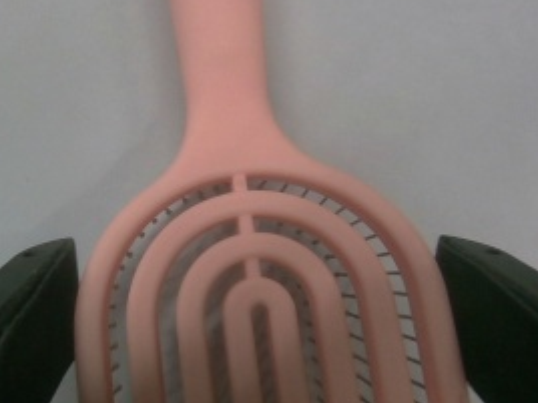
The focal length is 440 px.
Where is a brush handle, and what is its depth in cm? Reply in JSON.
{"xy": [217, 23], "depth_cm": 10.3}
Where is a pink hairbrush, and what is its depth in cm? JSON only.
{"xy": [267, 349], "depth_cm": 9.0}
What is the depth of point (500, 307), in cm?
7.1
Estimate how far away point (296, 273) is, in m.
0.09
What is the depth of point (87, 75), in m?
0.13
